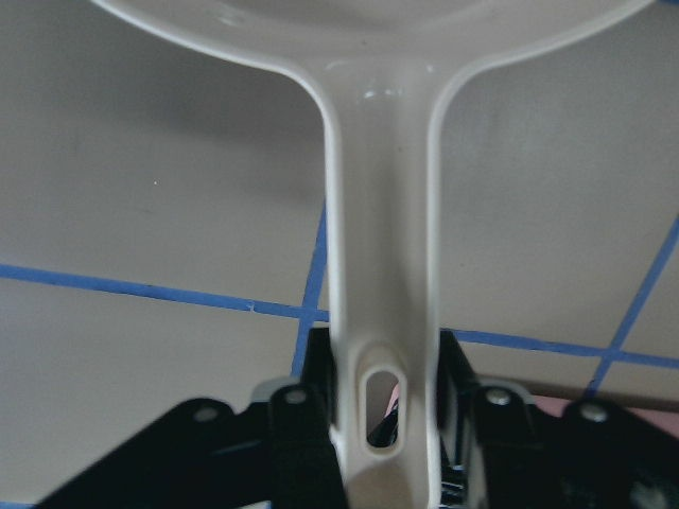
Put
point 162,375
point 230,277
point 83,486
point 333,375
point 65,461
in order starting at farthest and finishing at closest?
1. point 65,461
2. point 162,375
3. point 230,277
4. point 333,375
5. point 83,486

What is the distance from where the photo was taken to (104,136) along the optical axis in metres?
0.285

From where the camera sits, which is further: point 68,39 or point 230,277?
point 230,277

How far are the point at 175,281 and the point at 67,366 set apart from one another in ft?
0.362

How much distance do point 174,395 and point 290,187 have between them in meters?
0.183

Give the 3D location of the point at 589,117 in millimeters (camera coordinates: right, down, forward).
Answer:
(149, -83, 298)

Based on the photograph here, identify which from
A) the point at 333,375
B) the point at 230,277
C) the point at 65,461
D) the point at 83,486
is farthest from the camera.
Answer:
the point at 65,461

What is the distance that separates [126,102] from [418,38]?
19.3 cm

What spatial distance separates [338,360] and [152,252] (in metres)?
0.208

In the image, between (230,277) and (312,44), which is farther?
(230,277)

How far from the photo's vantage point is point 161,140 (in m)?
0.289

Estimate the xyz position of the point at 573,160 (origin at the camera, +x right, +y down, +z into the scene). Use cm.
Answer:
(14.4, -5.8, 30.8)

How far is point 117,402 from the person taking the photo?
366mm

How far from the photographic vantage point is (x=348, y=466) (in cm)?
15.3

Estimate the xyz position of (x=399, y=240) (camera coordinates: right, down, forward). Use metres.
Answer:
(0.017, -0.004, 0.154)

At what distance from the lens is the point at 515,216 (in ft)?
1.051

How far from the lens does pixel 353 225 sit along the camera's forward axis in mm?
154

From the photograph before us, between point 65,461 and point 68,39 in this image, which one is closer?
point 68,39

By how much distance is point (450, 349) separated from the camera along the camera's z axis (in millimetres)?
140

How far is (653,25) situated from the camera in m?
0.279

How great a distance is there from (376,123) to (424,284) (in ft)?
0.171

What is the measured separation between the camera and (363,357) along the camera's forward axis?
0.495ft

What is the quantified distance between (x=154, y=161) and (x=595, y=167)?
273mm
